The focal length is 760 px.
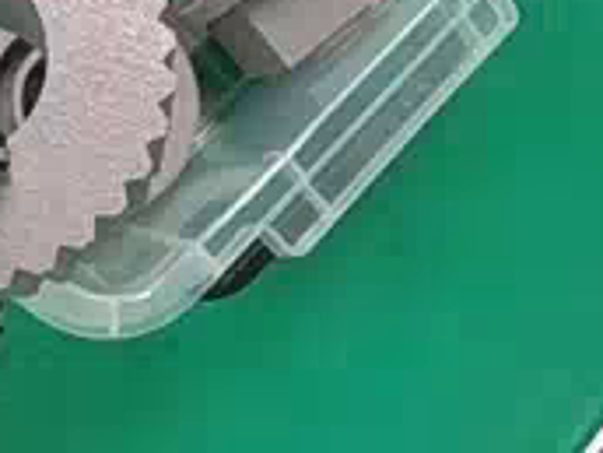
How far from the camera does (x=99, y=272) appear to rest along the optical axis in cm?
27.8

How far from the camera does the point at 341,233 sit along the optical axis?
42.3 cm

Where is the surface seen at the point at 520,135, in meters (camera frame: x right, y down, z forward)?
(0.135, -0.056, 0.467)

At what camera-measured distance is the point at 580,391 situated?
492mm

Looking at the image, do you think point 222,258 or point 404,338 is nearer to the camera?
point 222,258

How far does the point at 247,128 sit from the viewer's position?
32.5 cm

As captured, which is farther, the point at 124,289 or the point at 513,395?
the point at 513,395

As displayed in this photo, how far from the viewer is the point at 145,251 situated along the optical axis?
0.927 feet

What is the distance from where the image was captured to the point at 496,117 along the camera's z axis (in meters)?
0.460

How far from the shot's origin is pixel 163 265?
254mm

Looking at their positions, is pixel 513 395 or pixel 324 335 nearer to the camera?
pixel 324 335

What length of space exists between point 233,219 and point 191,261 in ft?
0.066

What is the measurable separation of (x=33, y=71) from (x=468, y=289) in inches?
10.86

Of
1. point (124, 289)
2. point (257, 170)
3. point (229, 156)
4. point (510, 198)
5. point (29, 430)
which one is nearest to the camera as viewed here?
point (124, 289)

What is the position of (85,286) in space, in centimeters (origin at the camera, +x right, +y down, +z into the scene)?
(-7.0, 1.9, 24.6)

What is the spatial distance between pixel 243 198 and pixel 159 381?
0.166m

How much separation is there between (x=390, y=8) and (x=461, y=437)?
267 mm

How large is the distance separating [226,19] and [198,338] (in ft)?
0.535

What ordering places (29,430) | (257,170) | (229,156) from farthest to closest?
(29,430), (229,156), (257,170)

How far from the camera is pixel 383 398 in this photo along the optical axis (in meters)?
0.437

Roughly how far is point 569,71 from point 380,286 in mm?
188

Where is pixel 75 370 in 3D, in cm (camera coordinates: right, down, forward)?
(-11.1, 7.1, 37.1)

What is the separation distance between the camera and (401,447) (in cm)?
44.3
